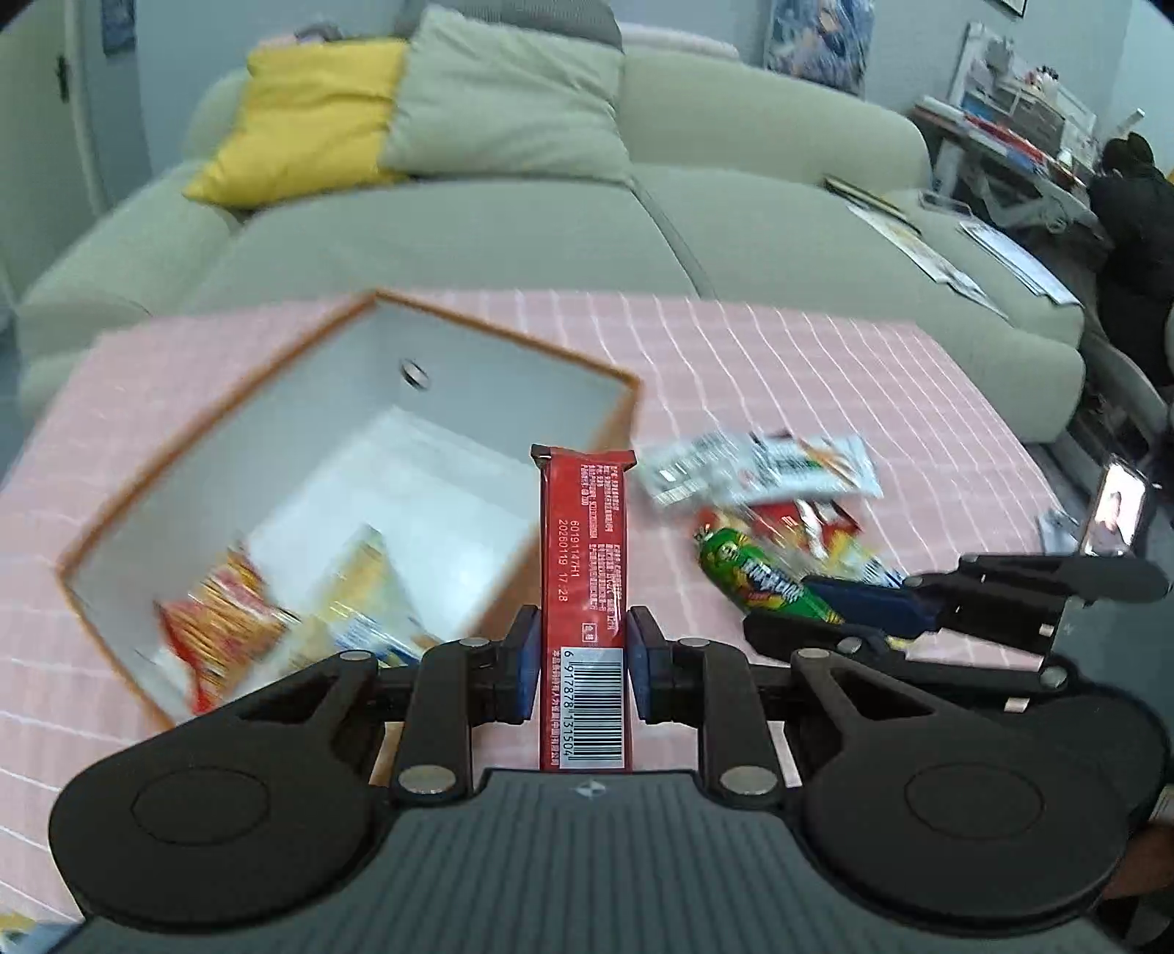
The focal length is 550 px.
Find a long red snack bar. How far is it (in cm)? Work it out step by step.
Pixel: (585, 531)
Opposite edges: (542, 608), (626, 608)
Size in pixels = 626 - 542 = 84 px
Real size: about 2.3 cm
Distance = focal length * real size / size in pixels = 550 * 2.3 / 84 = 15.1 cm
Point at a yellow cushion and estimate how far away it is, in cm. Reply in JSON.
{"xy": [315, 107], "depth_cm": 71.0}
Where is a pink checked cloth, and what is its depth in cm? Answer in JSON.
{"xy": [960, 481], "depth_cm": 45.4}
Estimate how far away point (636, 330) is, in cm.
54.5
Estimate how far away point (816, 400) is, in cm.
50.8
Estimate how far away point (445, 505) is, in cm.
37.4
